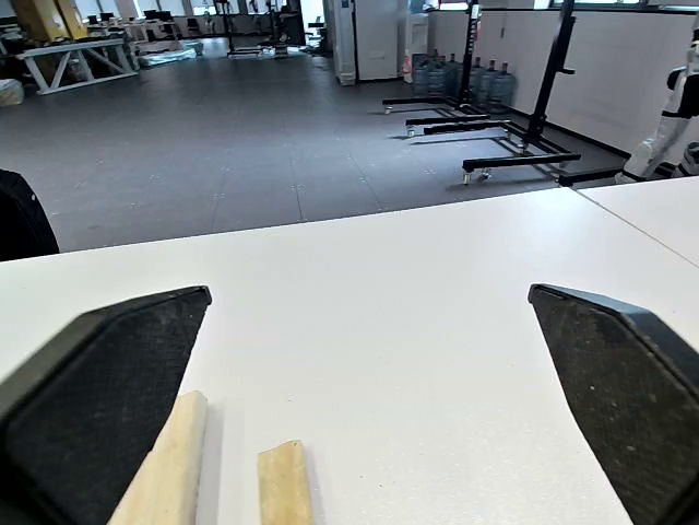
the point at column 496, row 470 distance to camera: 19.3 cm
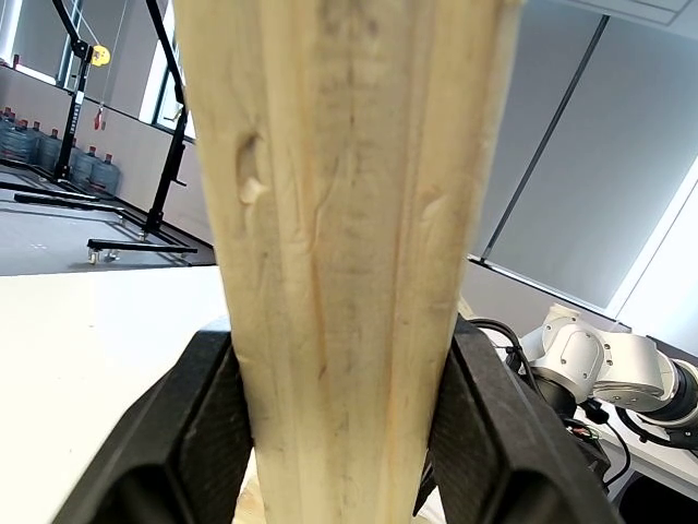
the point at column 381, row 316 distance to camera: 5.9 cm
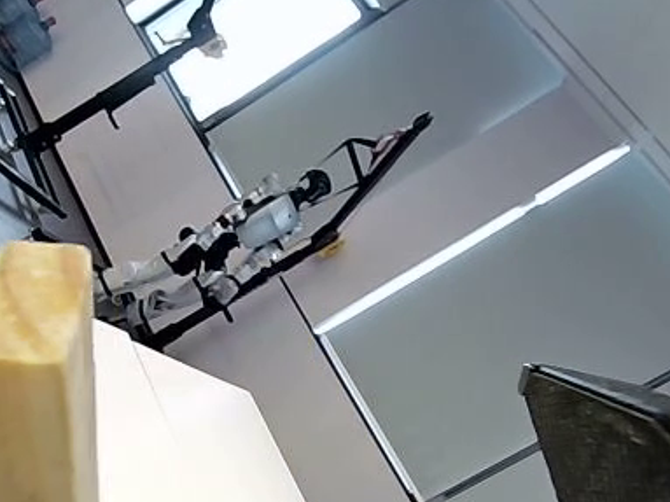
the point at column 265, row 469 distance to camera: 111.5 cm
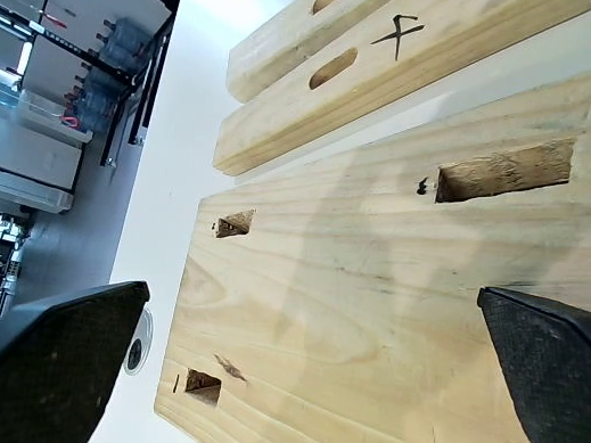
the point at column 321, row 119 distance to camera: 19.0 cm
